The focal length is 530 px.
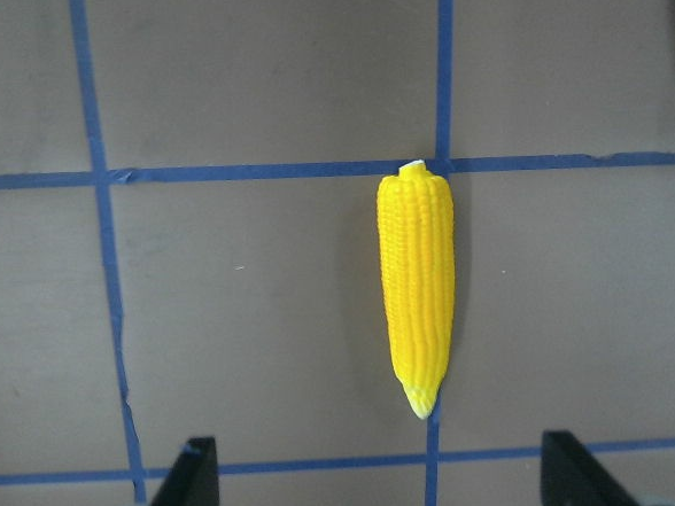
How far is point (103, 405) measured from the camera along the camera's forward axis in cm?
41.2

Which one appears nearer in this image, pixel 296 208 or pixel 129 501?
pixel 296 208

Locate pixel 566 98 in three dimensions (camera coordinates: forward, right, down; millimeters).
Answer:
(365, 159, -107)

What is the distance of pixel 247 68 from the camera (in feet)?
1.15

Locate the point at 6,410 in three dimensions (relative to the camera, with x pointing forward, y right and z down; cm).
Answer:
(41.0, -25.6, 12.1)

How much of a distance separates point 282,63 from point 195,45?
0.06m

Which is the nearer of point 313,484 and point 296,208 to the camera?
point 296,208

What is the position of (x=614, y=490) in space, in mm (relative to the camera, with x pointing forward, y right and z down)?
(113, 59, 51)

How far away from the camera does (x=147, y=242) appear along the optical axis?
1.246 feet

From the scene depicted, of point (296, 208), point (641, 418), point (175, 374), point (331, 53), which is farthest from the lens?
point (641, 418)

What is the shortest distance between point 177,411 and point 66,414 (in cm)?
8.6

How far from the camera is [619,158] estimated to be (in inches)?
14.87

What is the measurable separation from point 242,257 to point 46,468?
239 mm

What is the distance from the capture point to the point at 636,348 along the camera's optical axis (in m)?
0.42

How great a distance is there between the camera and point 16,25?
0.34 m

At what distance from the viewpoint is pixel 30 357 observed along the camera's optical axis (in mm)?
399

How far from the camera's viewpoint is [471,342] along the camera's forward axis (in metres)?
0.41

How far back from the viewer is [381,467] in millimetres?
438

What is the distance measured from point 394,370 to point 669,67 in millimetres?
292

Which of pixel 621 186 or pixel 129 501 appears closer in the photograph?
pixel 621 186

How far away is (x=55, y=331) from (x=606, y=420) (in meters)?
0.44

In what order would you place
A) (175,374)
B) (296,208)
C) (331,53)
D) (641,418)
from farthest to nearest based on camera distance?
(641,418), (175,374), (296,208), (331,53)

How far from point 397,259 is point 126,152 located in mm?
198
